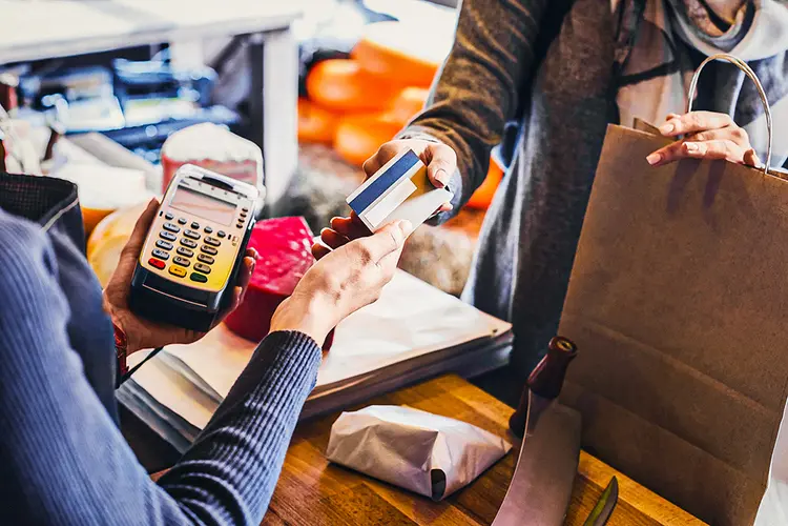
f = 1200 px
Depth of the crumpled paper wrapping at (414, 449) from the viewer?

Approximately 118.1 cm.

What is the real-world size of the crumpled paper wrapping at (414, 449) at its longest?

I'd put the crumpled paper wrapping at (414, 449) at 17.0 cm.

